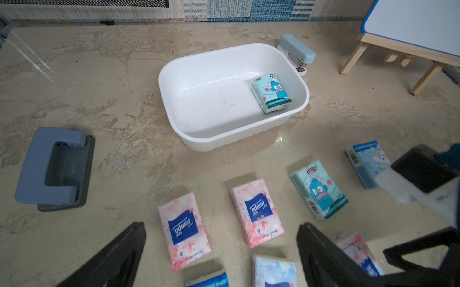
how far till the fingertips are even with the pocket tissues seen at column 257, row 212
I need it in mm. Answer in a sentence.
The pocket tissues seen at column 257, row 212 lies ahead of the gripper tips, along the gripper axis, by 91 millimetres.
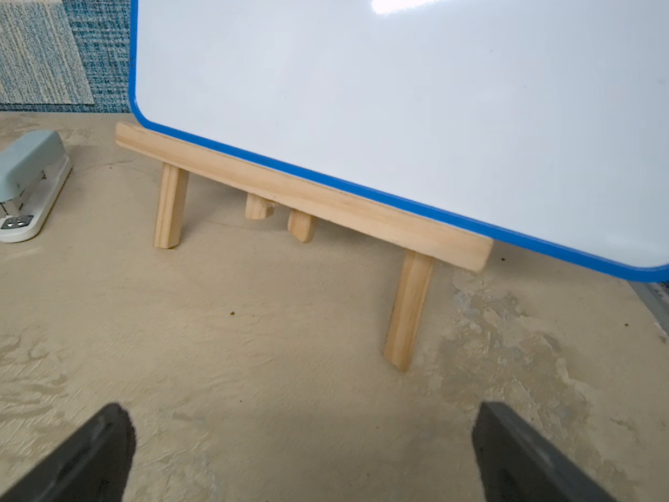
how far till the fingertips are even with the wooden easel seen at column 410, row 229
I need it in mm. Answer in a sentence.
The wooden easel seen at column 410, row 229 lies ahead of the gripper tips, along the gripper axis, by 84 millimetres.
